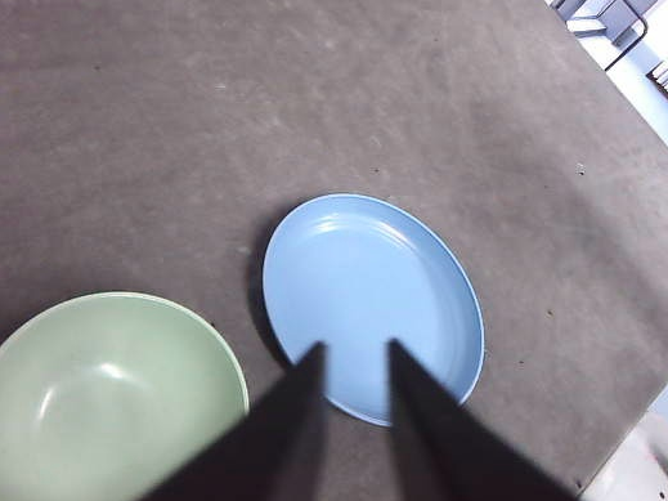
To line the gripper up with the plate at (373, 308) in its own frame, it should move 0.5 inches right and 6.6 inches down.
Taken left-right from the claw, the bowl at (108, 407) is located 5.8 inches left.
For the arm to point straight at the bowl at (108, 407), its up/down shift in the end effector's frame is 6.1 inches down.
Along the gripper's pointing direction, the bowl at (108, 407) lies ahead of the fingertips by 7.1 inches.
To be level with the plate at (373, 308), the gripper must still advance 12.5 inches.
